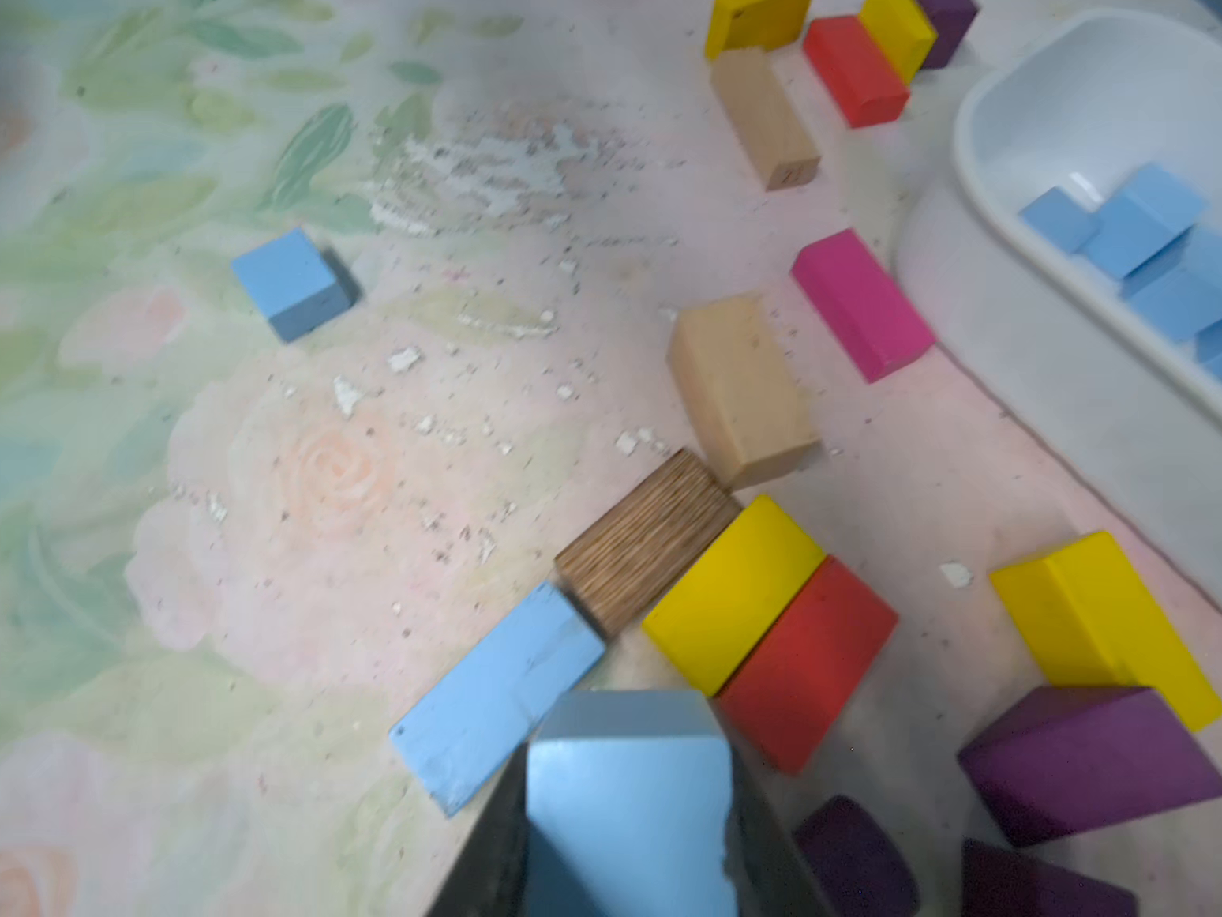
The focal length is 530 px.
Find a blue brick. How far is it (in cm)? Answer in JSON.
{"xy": [477, 714], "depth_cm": 15.3}
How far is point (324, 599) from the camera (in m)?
0.173
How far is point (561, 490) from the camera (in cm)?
19.4
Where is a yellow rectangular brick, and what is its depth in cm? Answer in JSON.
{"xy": [1093, 625], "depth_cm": 16.8}
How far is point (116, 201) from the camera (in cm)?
21.9
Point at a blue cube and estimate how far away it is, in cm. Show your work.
Location: (288, 279)
Edge pixels: (258, 307), (324, 261)
Size in pixels = √((324 - 258)² + (307 - 261)²) = 80 px
Physical size ≈ 2.8 cm
Distance = focal length · physical size / size in pixels = 530 · 2.8 / 80 = 18.6 cm
